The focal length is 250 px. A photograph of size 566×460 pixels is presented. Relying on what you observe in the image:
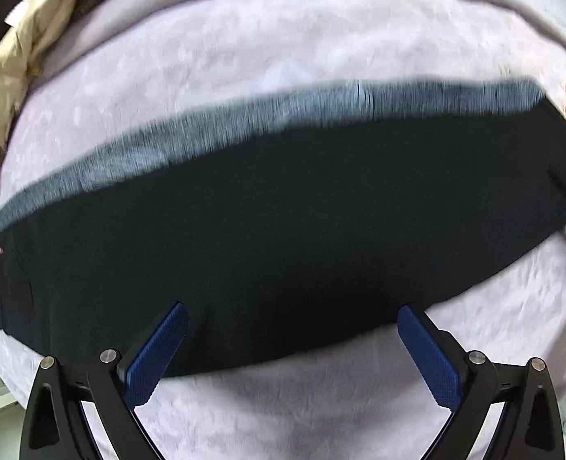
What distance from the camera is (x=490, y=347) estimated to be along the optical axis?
12.5cm

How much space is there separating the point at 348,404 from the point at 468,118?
8.91 inches

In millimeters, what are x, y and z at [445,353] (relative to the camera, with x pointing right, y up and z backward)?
(55, -42, -64)

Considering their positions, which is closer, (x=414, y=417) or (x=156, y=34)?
(x=414, y=417)

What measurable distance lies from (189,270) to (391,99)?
6.68 inches

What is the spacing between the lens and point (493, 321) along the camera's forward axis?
0.417ft

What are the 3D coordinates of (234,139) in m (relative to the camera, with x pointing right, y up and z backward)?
(-0.030, 0.056, -0.149)

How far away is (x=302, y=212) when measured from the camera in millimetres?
141

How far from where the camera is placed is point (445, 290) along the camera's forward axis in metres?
0.13

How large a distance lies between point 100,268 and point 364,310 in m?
0.18

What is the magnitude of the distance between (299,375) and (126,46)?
0.37 meters

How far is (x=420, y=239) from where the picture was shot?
13.6 cm

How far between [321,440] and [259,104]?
0.788 ft

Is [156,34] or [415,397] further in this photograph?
[156,34]

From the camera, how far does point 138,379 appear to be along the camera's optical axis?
6.3 cm

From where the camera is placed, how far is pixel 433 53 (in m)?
0.16

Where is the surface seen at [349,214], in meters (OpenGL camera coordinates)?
(0.038, 0.009, -0.139)

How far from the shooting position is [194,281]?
143mm

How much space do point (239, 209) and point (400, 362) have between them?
14.2 cm

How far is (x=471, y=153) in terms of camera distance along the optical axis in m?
0.14
